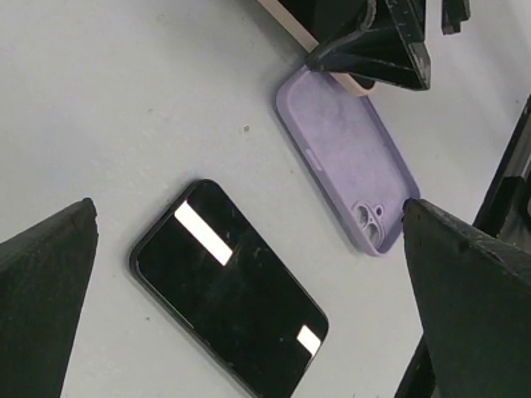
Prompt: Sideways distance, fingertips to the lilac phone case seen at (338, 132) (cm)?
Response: 6.2 centimeters right to line up with the lilac phone case seen at (338, 132).

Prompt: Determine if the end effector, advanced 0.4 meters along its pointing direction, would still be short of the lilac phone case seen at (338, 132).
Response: Nope

